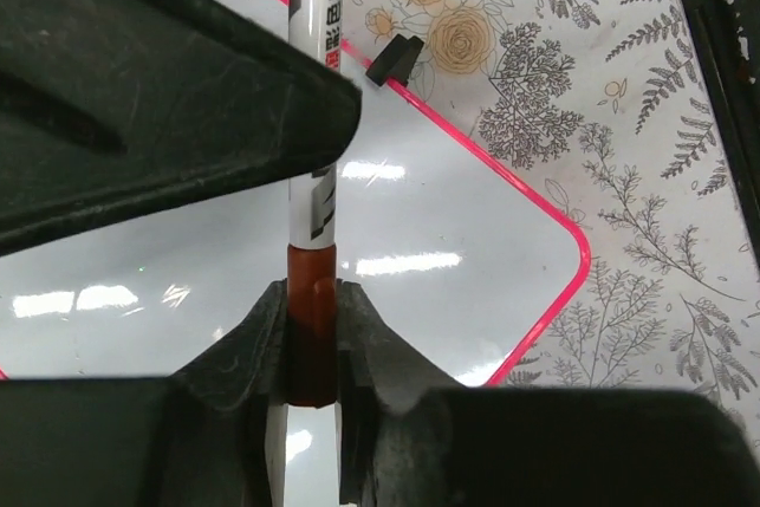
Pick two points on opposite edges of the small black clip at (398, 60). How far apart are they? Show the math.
True size ≈ 3.6 cm
Opposite edges: (379, 85), (418, 37)
Apparent size = sqrt((418 - 379)^2 + (85 - 37)^2) = 62 px
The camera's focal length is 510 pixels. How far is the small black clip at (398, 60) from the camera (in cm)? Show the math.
Depth = focal length * true size / apparent size = 510 * 3.6 / 62 = 29.6 cm
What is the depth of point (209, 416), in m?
0.04
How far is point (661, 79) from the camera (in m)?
0.26
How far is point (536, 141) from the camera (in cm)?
30.8
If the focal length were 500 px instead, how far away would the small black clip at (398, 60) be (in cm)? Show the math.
Depth = focal length * true size / apparent size = 500 * 3.6 / 62 = 29.0 cm
